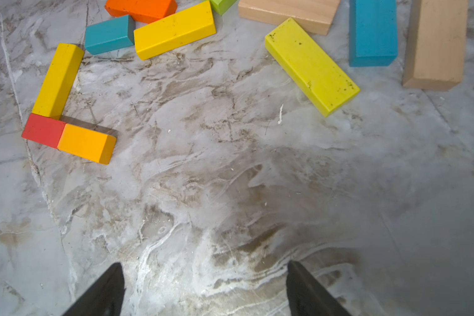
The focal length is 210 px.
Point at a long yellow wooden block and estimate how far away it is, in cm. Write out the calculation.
Pixel: (52, 98)
Endpoints: (45, 116), (73, 44)
Size in the image = √((73 - 45)² + (116 - 44)²) = 77 px
Actual size ≈ 9.0 cm
Distance = focal length · actual size / size in the image = 210 · 9.0 / 77 = 24.5 cm
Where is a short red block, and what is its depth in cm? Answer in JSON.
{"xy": [43, 129], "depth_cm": 24.3}
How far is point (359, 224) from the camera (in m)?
0.160
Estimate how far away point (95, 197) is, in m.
0.224
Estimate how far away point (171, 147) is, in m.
0.213
